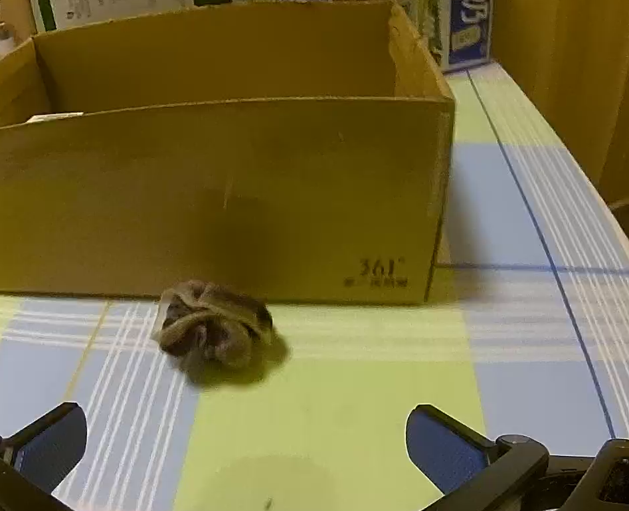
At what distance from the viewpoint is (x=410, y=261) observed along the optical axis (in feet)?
0.891

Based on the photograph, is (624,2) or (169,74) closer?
(169,74)

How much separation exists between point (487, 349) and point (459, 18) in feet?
1.472

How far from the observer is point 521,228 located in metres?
0.352

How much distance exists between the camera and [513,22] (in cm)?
62.6

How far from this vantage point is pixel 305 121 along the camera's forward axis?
217 mm

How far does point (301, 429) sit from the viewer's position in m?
0.233

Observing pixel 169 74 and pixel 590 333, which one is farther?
pixel 169 74

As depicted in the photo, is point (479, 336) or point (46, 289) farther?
point (46, 289)

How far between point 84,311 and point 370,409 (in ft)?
0.621

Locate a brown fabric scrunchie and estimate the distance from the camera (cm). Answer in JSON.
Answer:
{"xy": [214, 329], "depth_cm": 23.6}

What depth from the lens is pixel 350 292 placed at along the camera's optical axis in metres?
0.288

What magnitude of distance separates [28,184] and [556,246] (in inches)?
13.82

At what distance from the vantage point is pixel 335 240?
26.3cm

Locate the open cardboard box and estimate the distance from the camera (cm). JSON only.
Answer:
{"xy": [181, 202], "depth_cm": 24.8}

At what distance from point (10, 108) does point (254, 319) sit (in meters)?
0.300

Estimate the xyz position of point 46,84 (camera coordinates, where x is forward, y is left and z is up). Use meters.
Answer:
(0.410, 0.252, 0.171)

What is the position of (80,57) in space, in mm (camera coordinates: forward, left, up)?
(396, 209, 187)

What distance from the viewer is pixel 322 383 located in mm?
255
